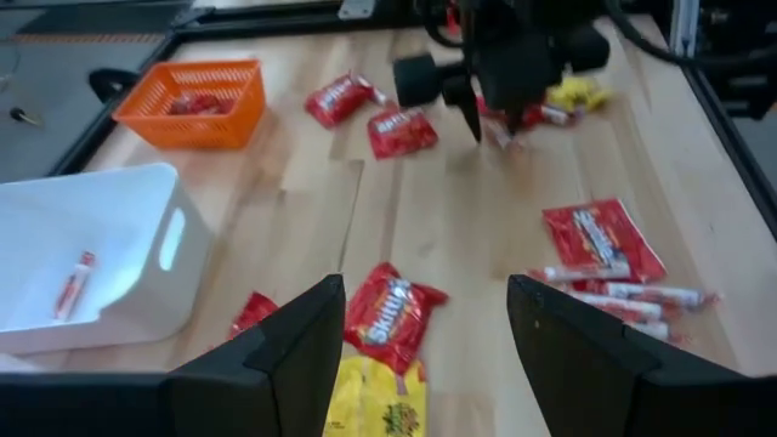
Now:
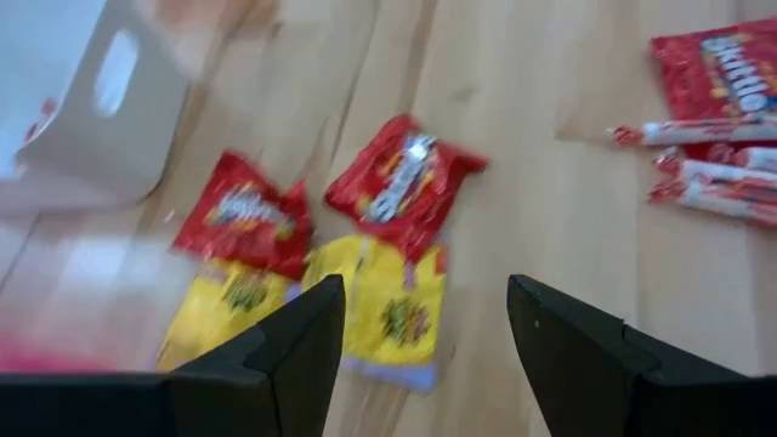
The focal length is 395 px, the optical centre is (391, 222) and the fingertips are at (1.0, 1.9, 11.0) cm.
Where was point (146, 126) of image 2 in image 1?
[184, 277]
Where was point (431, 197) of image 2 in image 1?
[411, 324]
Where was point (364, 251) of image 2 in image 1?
[366, 368]
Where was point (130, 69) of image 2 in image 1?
[179, 235]
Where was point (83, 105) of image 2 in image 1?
[152, 267]
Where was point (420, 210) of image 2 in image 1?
[404, 334]
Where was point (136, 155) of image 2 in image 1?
[171, 299]
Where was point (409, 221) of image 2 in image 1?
[397, 343]
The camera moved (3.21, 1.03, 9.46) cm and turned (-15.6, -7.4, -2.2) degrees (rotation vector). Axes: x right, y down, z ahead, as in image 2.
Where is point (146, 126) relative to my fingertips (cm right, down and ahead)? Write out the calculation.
Match in image 1: (184, 277)
Lens distortion: small
Corrected for the turn = (184, 277) rotated by (15.6, 7.4, 2.2) degrees = (245, 162)
Shift in x = 245 - 146 = 99 px
Pixels from centre = 245 - 391 = -146 px
Depth = (focal length × move right - pixels from centre × move ahead) / shift = (395 × 3.21 - (-146) × 9.46) / 99 = (1267.95 - (-1381.16)) / 99 = 2649.11 / 99 = 26.8 cm
Right of the camera ≈ -16.9 cm
Down from the camera ≈ -6.5 cm
From the fingertips = (right, down, depth) - fingertips = (-16.9, -6.5, 26.8) - (1.0, 1.9, 11.0) = (-17.9, -8.4, 15.8) cm
If I closed now, would that point be between the fingertips? no
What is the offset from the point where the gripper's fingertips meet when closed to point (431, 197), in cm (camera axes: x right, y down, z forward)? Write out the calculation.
Match in image 1: (411, 324)
Lens distortion: small
Corrected for the turn = (411, 324) rotated by (15.6, 7.4, 2.2) degrees = (460, 216)
Shift in x = 460 - 431 = 29 px
Pixels from centre = 460 - 391 = 69 px
Depth = (focal length × move right - pixels from centre × move ahead) / shift = (395 × 3.21 - 69 × 9.46) / 29 = (1267.95 - 652.74) / 29 = 615.21 / 29 = 21.2 cm
Right of the camera = (x - centre x) × depth / focal length = (431 - 391) × 21.2 / 395 = 2.1 cm
Down from the camera = (y - centre y) × depth / focal length = (197 - 222) × 21.2 / 395 = -1.3 cm
From the fingertips = (right, down, depth) - fingertips = (2.1, -1.3, 21.2) - (1.0, 1.9, 11.0) = (1.1, -3.2, 10.2) cm
If I closed now, would that point be between the fingertips? no
